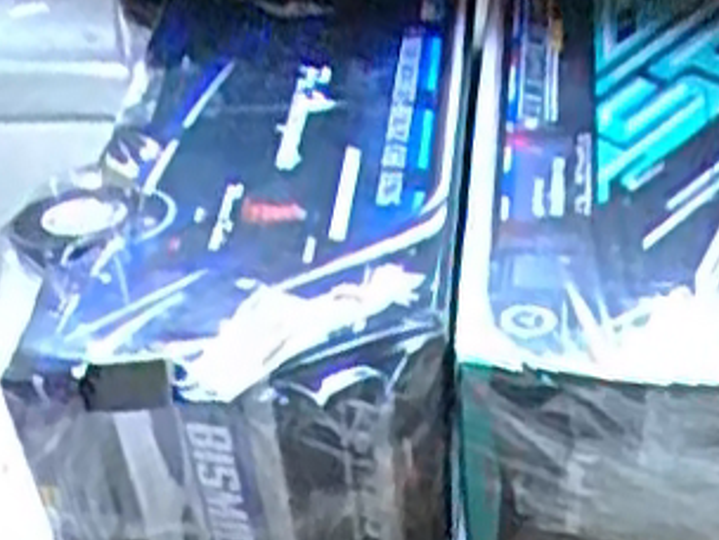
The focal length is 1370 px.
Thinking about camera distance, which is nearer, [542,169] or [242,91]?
[542,169]

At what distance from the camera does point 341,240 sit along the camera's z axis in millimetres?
523

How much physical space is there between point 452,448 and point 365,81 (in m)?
0.169

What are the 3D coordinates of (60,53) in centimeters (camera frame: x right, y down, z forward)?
(-17.8, -12.9, 81.8)

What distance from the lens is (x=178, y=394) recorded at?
47.1cm

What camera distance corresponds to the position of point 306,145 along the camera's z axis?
0.575 m

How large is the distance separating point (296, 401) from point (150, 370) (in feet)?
0.172

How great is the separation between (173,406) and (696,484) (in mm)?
192

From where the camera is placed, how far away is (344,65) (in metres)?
0.615

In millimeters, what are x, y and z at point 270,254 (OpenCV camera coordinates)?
(-34, -6, 528)

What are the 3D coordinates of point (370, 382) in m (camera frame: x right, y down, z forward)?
(0.004, 0.040, 0.485)

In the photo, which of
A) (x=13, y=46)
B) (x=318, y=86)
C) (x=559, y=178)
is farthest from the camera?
(x=13, y=46)

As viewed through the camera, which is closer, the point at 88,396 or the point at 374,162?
the point at 88,396

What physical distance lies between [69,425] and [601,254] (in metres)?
0.209

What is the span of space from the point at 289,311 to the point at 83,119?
1.130 feet

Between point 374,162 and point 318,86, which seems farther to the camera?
point 318,86

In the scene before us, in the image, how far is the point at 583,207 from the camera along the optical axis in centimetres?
55.2

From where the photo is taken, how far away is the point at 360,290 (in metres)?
0.504

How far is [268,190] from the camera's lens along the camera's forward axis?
558 millimetres

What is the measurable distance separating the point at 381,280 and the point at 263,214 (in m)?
0.062

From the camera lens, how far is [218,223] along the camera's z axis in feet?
1.765

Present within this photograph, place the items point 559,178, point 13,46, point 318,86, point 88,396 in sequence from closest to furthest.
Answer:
1. point 88,396
2. point 559,178
3. point 318,86
4. point 13,46

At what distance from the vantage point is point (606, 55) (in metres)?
0.621
